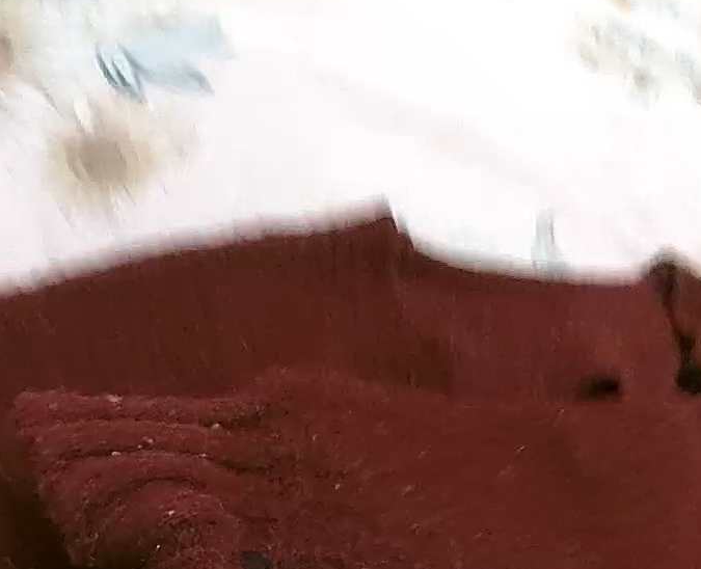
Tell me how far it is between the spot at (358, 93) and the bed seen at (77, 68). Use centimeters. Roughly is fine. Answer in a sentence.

It comes to 14 cm.

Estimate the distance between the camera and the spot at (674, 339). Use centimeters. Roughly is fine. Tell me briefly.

26 cm.

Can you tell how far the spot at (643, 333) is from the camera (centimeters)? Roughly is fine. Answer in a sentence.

The depth is 25 cm.

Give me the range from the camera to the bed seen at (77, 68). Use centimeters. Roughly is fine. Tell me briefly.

27 cm or so.

